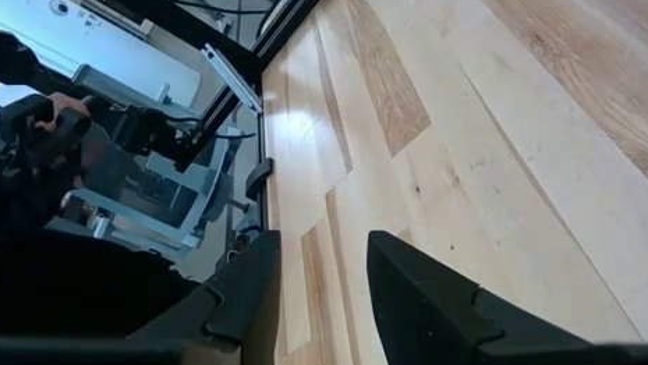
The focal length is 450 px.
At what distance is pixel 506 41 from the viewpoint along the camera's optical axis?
1.171ft

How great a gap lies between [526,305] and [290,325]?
0.734 ft

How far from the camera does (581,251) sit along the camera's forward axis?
25.2 centimetres

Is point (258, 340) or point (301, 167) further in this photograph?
point (301, 167)

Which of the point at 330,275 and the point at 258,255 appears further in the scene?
the point at 330,275

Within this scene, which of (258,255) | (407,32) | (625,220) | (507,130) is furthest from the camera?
(407,32)

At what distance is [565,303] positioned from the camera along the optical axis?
24.7 centimetres

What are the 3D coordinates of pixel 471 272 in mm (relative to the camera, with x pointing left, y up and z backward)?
(-93, -57, -298)

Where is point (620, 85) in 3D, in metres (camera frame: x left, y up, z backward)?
(-0.169, 0.056, -0.272)

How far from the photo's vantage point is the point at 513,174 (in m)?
0.303

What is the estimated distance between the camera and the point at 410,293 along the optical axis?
0.260 ft

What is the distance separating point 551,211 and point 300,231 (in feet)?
0.845

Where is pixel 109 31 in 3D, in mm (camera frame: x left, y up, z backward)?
(1700, 1196, -3412)

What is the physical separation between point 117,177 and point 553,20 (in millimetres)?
1659

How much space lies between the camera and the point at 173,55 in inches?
143.42

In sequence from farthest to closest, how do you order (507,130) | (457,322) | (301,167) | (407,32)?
(301,167), (407,32), (507,130), (457,322)

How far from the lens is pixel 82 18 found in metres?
3.333

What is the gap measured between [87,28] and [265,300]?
394.3cm

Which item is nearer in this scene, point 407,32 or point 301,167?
point 407,32

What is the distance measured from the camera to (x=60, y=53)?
10.720 ft

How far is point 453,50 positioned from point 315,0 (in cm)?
37.6

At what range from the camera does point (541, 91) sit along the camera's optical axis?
0.313 metres

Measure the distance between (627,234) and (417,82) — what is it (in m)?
0.228
